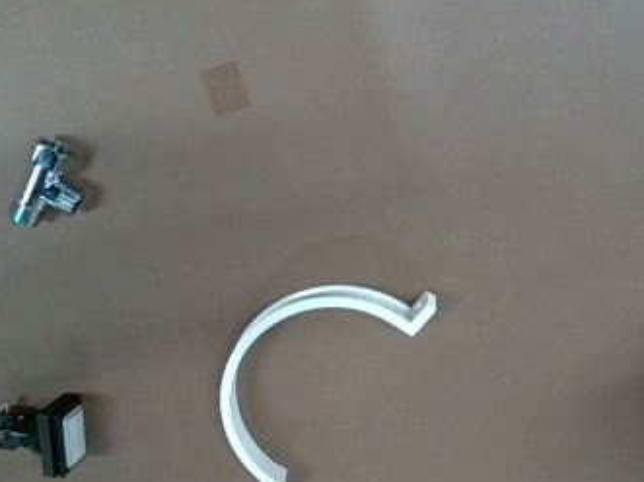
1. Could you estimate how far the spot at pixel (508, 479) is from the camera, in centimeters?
From where the picture was taken, the spot at pixel (508, 479) is about 55cm away.
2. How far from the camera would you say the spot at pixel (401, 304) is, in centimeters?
Measured from the camera, the spot at pixel (401, 304) is 51cm away.
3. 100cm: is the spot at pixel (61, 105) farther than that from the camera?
no
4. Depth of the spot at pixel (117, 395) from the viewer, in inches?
Seen from the camera, the spot at pixel (117, 395) lies at a depth of 21in.
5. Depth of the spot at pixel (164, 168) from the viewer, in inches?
From the viewpoint of this photo, the spot at pixel (164, 168) is 20in away.
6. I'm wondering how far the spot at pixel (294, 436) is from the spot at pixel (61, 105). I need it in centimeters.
Measured in 3D, the distance from the spot at pixel (61, 105) to the spot at pixel (294, 436) is 28cm.
